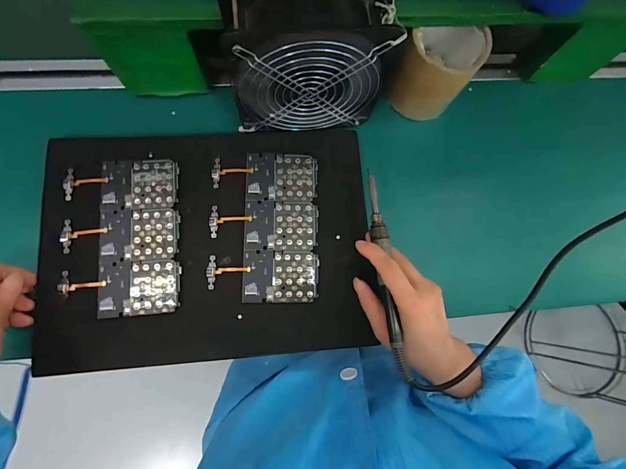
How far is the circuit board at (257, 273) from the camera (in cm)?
33.3
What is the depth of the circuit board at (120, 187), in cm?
33.6
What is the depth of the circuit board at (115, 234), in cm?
32.7
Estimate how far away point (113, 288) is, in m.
0.316
